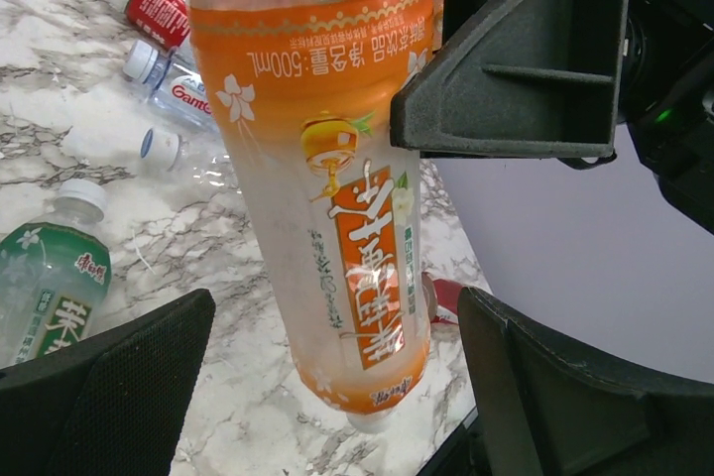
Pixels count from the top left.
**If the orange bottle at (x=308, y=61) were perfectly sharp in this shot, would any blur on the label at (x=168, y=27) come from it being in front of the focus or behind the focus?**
behind the focus

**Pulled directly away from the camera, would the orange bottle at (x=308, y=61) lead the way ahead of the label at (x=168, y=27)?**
no

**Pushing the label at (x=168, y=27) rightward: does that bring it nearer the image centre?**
yes

